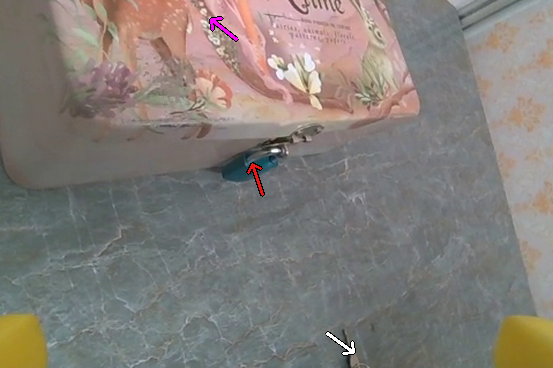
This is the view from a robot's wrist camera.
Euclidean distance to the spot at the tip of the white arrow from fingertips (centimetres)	25.3
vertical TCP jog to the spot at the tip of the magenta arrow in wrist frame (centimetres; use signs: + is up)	4.5
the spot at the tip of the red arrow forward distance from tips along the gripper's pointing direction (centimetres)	15.7
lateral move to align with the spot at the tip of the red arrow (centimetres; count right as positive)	-1.0
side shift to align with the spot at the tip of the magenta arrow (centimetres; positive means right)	-2.5
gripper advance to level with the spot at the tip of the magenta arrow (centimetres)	13.4
